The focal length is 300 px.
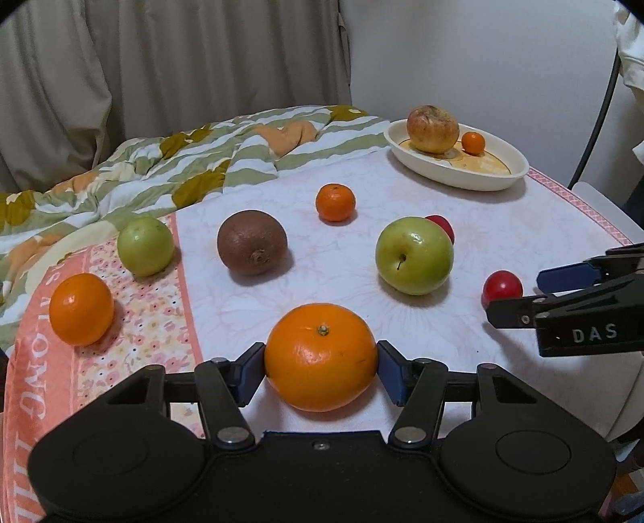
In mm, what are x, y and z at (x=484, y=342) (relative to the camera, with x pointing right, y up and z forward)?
(109, -41, 178)

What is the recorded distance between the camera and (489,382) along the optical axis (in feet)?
0.28

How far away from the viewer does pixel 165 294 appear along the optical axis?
21.9 cm

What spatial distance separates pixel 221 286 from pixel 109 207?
2.423ft

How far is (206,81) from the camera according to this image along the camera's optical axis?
1.06m

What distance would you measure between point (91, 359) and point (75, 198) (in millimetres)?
853

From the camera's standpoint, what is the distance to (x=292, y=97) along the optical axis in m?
1.35

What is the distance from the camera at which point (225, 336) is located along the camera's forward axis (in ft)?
0.63

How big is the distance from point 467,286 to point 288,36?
1.48 metres

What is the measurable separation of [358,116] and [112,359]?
114.4 centimetres

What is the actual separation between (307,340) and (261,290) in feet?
0.32

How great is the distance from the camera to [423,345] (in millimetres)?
181

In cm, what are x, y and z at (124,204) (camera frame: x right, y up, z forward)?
(-54.4, 21.0, 67.7)

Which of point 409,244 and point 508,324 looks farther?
point 409,244

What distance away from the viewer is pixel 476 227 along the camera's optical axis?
0.26 meters

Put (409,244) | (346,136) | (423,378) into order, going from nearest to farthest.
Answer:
(423,378) → (409,244) → (346,136)

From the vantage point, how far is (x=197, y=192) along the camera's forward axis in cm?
66.5

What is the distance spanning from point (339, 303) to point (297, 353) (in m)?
0.08

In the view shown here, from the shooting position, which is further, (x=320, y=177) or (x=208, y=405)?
(x=320, y=177)

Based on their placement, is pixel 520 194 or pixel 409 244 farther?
pixel 520 194

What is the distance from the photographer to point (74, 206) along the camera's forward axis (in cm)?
66.5

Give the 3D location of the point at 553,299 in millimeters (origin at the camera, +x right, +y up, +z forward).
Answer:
(116, -9, 118)

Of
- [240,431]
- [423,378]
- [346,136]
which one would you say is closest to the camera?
[240,431]
